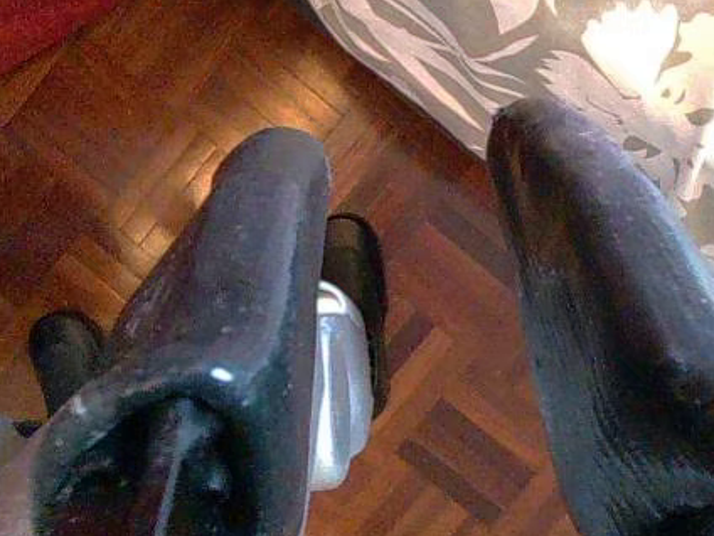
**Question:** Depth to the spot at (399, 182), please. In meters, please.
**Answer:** It's about 0.675 meters away.

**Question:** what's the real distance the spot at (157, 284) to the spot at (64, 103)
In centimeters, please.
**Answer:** ~68.4 centimeters

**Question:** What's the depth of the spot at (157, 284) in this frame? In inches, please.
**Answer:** Looks like 2.6 inches.

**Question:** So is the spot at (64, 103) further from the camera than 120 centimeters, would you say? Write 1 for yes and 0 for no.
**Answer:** 0

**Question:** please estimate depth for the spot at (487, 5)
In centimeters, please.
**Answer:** Roughly 28.0 centimeters from the viewpoint.

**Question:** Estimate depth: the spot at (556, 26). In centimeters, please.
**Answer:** I'd estimate 27.0 centimeters.

